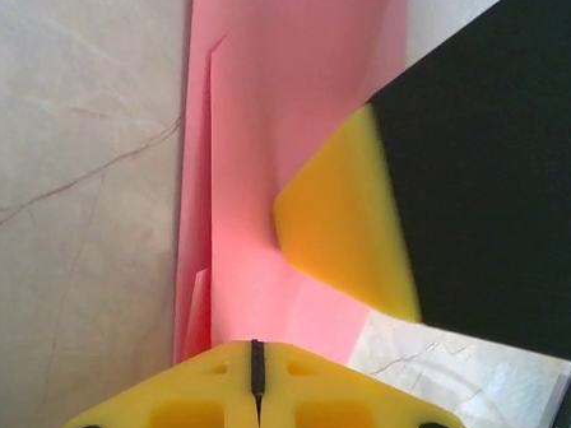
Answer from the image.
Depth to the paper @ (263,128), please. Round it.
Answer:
11 cm.
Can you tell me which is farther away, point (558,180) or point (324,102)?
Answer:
Point (324,102).
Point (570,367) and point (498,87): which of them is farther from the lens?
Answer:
Probably point (570,367).
